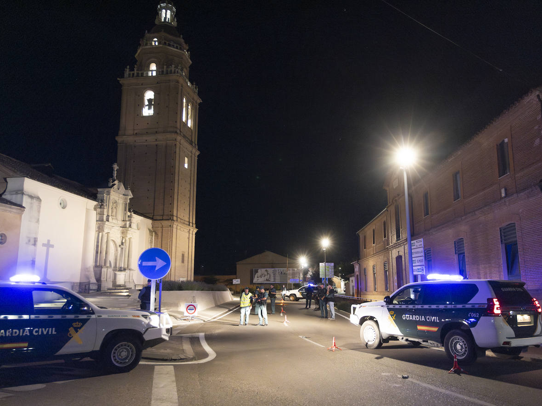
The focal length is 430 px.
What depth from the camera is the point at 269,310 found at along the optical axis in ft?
95.6

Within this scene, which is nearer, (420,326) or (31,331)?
(31,331)

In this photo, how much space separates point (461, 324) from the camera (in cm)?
903

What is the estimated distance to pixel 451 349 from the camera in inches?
361

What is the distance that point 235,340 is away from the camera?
13478 mm

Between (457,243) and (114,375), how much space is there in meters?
17.9

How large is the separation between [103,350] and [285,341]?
6285 millimetres

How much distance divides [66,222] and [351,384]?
35116 millimetres

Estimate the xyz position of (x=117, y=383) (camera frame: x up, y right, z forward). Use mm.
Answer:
(-3024, -2563, 7300)

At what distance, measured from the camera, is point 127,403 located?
6095 mm

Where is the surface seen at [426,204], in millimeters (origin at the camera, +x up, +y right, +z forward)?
(-101, 9651, 26420)

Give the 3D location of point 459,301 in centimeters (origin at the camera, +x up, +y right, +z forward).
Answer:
(-216, 413, 930)

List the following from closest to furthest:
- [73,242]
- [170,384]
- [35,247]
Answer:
[170,384] < [35,247] < [73,242]

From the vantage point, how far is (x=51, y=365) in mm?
8900

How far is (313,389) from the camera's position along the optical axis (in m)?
6.86

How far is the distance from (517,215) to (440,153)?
8.90 m

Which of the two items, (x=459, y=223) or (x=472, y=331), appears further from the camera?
(x=459, y=223)

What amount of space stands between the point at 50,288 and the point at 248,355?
478 centimetres

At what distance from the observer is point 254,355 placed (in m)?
10.4

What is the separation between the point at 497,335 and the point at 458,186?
14.4 meters

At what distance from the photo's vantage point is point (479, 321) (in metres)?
8.67

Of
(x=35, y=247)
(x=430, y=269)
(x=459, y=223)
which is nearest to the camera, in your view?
(x=459, y=223)

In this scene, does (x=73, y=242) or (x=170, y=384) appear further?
(x=73, y=242)
